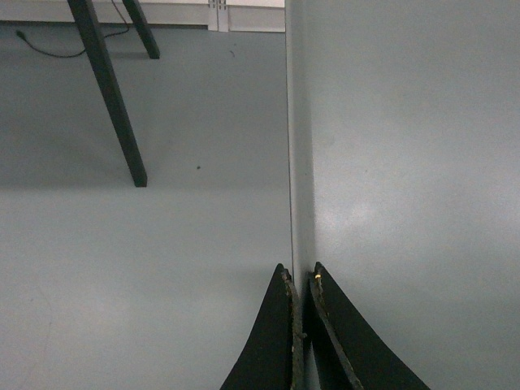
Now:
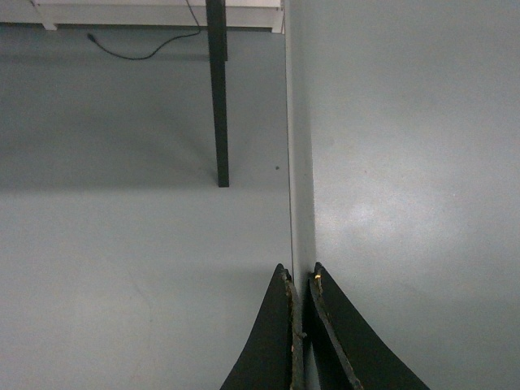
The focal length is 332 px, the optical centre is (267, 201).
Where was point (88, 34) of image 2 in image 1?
[18, 31]
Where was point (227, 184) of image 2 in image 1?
[144, 184]
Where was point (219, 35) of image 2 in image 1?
[90, 31]
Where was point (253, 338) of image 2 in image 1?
on the gripper
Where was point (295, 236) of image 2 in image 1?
moved
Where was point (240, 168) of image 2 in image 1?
[159, 168]
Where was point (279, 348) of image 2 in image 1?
on the gripper
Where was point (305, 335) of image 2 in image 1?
on the gripper
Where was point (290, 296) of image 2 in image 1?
on the gripper
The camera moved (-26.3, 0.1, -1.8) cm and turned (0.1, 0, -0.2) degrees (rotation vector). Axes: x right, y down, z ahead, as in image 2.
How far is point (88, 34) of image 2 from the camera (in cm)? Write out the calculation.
Same point in image 1: (18, 31)
Lens distortion: small
Without the rotation = (18, 31) rotated by (-0.1, 0, 0.2) degrees = (19, 31)
Parallax in x = 19 - 88 = -69 px
Pixels from centre = 19 - 267 = -248 px
Depth = (focal length · move right - pixels from centre · move ahead) / parallax = (332 · (-26.3) - (-248) · (-1.8)) / (-69) = (-8731.6 - 446.4) / (-69) = -9178 / (-69) = 133.0 cm
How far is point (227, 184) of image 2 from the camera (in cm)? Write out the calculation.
Same point in image 1: (144, 184)
Lens distortion: small
Without the rotation = (144, 184) rotated by (-0.1, 0, 0.2) degrees = (144, 184)
Parallax in x = 144 - 227 = -83 px
Pixels from centre = 144 - 267 = -123 px
Depth = (focal length · move right - pixels from centre · move ahead) / parallax = (332 · (-26.3) - (-123) · (-1.8)) / (-83) = (-8731.6 - 221.4) / (-83) = -8953 / (-83) = 107.9 cm
